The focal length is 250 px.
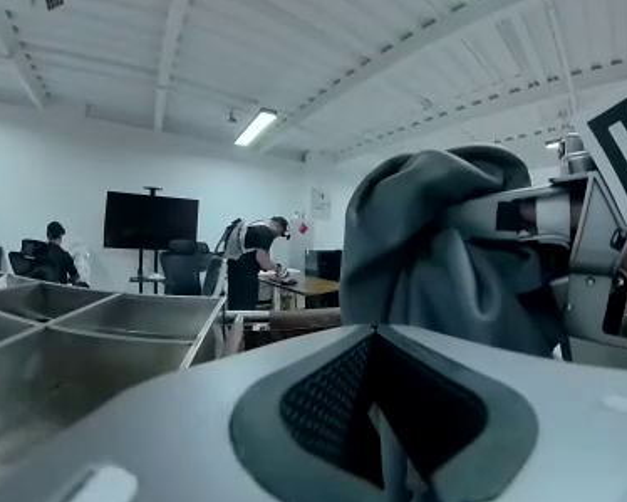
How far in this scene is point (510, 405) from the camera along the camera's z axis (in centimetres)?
4.8

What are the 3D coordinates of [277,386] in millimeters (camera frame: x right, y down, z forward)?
(-11, 38, 70)

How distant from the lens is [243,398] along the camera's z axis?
6.5cm

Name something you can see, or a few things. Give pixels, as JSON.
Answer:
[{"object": "sweatshirt", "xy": [433, 254]}]

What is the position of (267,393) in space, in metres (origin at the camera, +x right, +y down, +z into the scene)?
(-0.013, 0.038, 0.068)

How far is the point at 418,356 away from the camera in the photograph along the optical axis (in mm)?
79

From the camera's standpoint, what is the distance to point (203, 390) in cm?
6.9

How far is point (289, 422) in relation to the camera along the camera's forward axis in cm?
6.8

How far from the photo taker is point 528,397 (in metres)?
0.05

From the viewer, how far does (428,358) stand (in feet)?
0.25

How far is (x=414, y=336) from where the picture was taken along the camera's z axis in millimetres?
92
